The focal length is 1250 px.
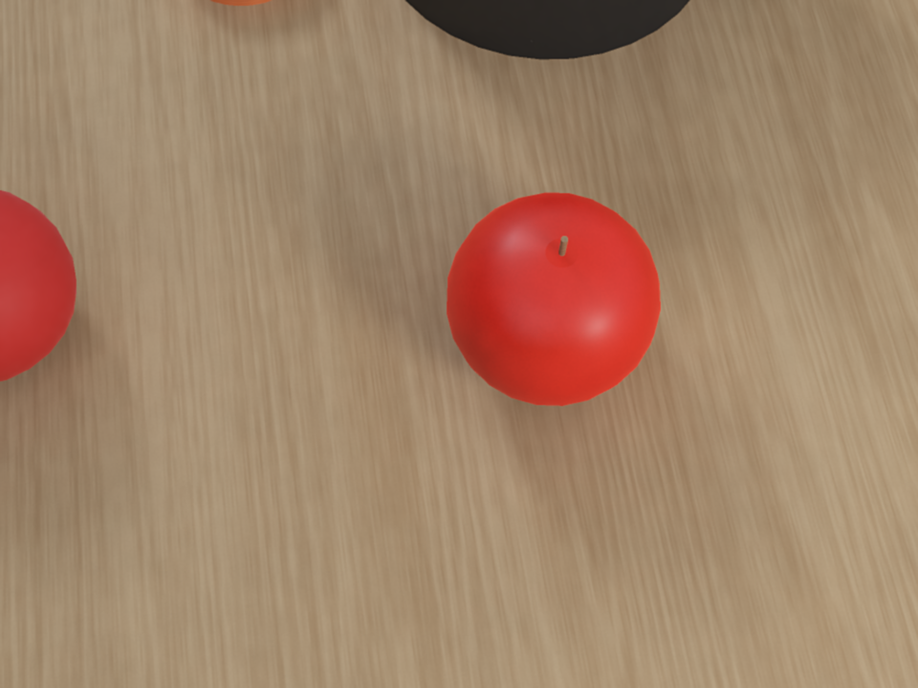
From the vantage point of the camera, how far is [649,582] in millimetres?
468

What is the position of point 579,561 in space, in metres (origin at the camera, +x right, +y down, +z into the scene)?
(0.045, 0.082, 0.471)

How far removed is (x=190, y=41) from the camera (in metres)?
0.56

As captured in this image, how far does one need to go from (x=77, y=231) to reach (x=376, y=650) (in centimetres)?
21.7

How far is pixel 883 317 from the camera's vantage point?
515mm

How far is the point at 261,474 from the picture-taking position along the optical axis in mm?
483

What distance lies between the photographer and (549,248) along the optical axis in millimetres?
440

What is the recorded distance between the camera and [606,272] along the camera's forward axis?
43.9 cm

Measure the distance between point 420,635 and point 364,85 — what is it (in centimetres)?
24.5

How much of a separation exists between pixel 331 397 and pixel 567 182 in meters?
0.14

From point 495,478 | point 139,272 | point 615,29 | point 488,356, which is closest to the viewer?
point 488,356

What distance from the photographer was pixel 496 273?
44.2 cm

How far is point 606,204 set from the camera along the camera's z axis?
21.03 inches

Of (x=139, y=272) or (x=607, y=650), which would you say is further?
(x=139, y=272)

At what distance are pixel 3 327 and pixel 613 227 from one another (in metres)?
0.22

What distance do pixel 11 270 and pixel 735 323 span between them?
282mm

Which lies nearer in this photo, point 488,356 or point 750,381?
point 488,356

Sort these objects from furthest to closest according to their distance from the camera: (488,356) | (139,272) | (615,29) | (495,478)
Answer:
(615,29) > (139,272) > (495,478) > (488,356)

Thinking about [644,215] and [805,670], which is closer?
[805,670]

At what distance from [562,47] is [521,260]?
0.16 metres

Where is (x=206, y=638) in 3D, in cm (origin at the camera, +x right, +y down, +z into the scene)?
(-9.3, 10.8, 45.7)

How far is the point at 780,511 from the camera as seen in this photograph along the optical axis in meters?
0.48

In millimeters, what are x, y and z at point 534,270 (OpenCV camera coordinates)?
(26, -26, 438)
